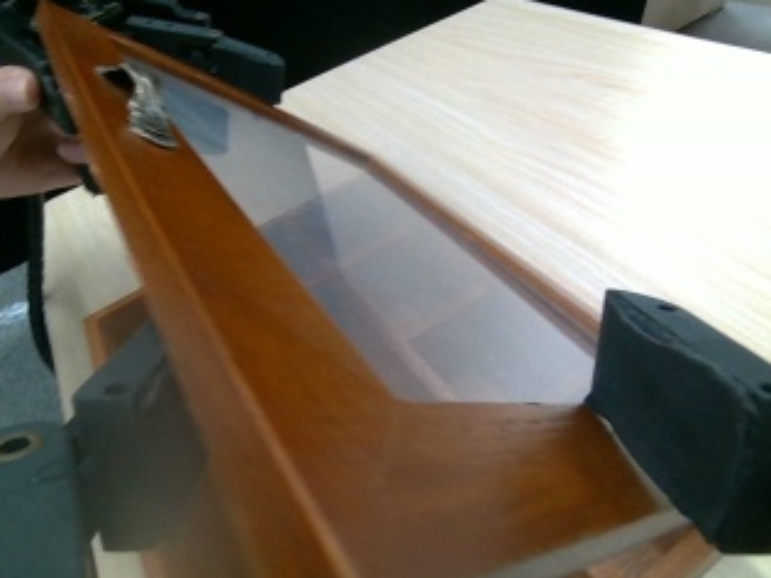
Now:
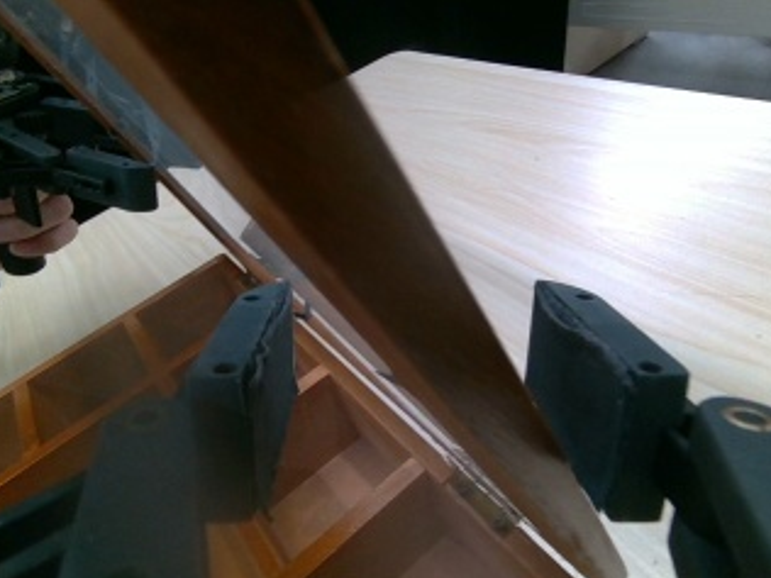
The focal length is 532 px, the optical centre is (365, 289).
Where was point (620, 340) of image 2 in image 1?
on the gripper
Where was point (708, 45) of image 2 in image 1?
out of view
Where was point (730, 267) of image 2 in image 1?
out of view
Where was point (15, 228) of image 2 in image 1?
hidden
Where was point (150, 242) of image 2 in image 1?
hidden
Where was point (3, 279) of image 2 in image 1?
hidden
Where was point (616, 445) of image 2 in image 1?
on the gripper
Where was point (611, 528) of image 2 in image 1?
hidden
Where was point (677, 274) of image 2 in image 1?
out of view
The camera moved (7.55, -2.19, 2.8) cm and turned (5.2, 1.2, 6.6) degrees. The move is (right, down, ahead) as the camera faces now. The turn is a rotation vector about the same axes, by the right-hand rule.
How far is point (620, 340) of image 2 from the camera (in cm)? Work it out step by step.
Same point in image 1: it moves with the camera, so can't triangulate
Depth: about 8.0 cm
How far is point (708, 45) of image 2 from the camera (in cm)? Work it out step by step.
Same point in image 1: out of view, so can't triangulate
Depth: about 188.1 cm
